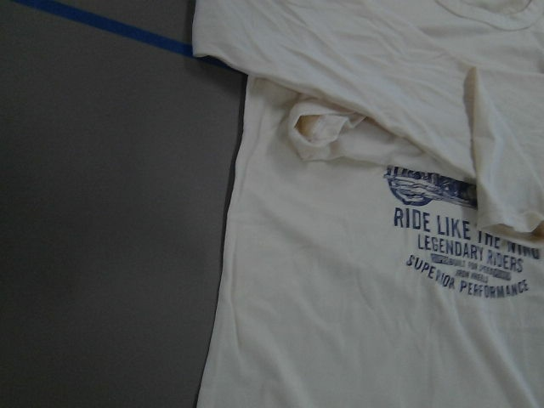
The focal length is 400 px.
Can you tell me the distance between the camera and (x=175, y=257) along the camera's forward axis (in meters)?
0.26

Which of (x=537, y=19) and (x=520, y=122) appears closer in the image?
(x=520, y=122)

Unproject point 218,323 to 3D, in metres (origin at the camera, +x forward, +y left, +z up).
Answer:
(0.262, 0.035, -0.078)

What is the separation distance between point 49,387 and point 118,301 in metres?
0.06

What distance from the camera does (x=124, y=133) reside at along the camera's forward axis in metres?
0.27

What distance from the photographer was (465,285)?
1.080 feet

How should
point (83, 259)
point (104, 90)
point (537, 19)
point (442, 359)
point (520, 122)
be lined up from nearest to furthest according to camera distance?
point (83, 259) < point (104, 90) < point (442, 359) < point (520, 122) < point (537, 19)

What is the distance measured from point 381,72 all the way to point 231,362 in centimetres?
26.5

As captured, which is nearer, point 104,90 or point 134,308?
point 134,308

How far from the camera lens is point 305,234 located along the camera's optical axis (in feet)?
0.96

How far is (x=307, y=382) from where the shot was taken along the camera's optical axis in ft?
0.89

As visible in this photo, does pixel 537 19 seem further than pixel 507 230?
Yes

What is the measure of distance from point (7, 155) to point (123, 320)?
0.12 meters

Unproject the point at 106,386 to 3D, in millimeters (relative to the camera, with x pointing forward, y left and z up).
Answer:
(234, 99, -107)

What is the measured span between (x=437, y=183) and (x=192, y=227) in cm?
21.4

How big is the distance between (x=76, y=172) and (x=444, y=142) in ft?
0.97

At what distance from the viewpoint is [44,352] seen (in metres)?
0.23

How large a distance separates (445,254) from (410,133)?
0.11m

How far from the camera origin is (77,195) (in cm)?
25.1

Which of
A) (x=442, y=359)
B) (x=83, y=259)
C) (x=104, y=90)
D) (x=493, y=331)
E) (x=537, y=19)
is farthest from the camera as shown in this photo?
(x=537, y=19)

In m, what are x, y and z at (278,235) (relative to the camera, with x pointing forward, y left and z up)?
(0.287, -0.004, -0.021)

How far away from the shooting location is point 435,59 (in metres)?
0.37

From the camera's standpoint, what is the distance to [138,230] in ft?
0.85
